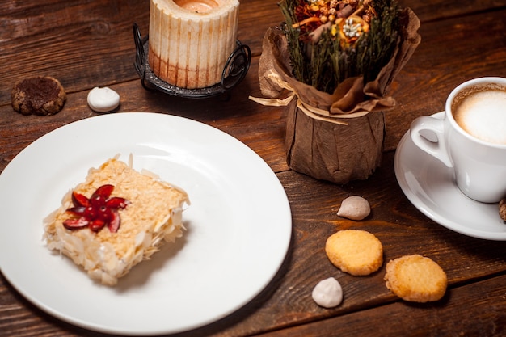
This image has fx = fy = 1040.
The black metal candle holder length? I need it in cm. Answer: 10.8 cm
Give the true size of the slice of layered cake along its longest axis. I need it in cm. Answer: 12.3 cm
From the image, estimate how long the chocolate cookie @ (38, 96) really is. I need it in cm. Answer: 5.3 cm
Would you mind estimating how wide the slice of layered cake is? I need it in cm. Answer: 8.7 cm
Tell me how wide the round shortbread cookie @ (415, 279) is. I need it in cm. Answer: 5.2 cm
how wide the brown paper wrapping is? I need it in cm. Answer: 15.0 cm
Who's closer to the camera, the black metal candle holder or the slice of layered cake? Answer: the slice of layered cake
